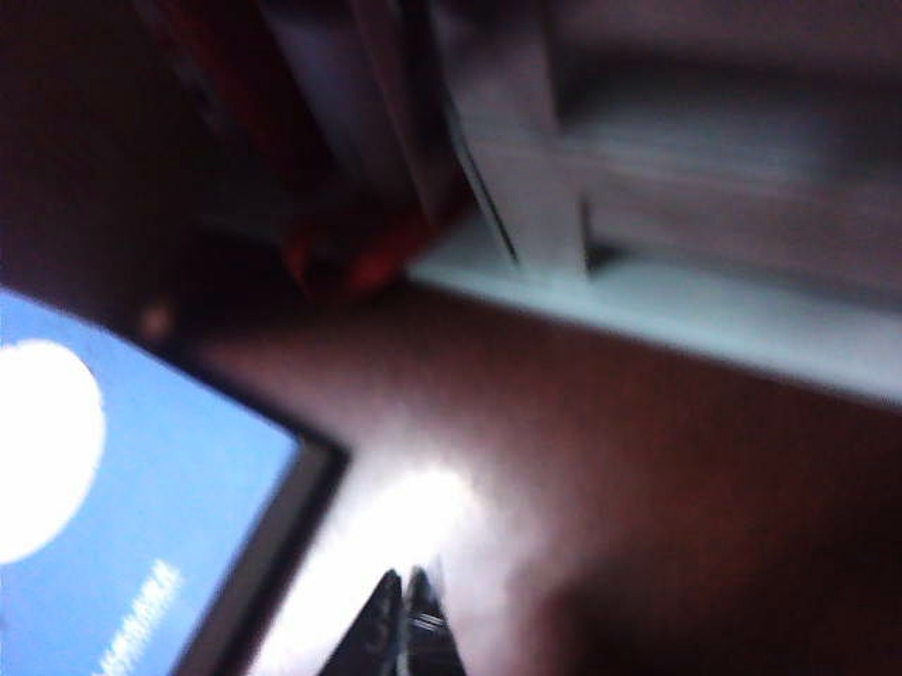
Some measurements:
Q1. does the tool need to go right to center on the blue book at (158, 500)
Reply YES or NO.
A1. NO

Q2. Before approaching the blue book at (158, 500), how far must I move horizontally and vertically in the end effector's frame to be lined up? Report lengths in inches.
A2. 2.6 in to the left, then 1.4 in down

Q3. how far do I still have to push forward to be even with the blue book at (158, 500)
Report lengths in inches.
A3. Approximately 2.0 in

